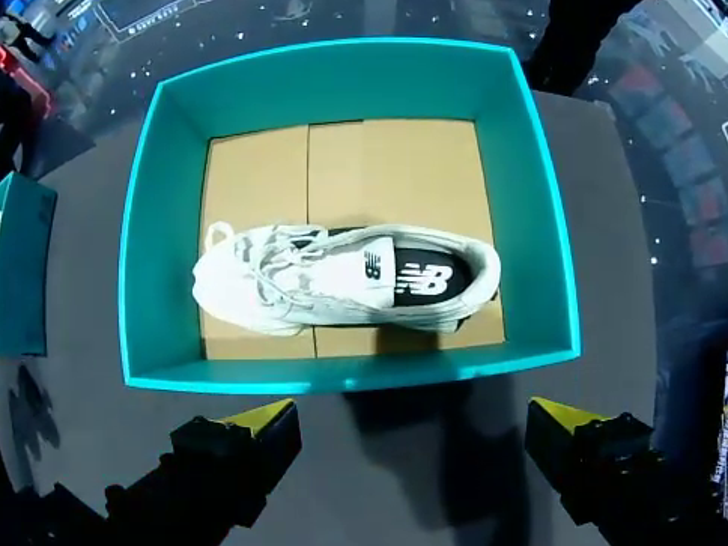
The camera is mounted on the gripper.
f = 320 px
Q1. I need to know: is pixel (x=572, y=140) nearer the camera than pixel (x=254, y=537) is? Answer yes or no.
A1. no

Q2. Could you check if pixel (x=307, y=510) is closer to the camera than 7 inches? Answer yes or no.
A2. no

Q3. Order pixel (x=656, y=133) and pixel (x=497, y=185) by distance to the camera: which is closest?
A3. pixel (x=497, y=185)

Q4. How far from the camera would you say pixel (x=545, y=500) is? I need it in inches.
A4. ~12 inches

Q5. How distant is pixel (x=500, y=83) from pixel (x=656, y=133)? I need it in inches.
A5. ~73 inches

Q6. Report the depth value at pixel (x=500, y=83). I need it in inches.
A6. ~11 inches

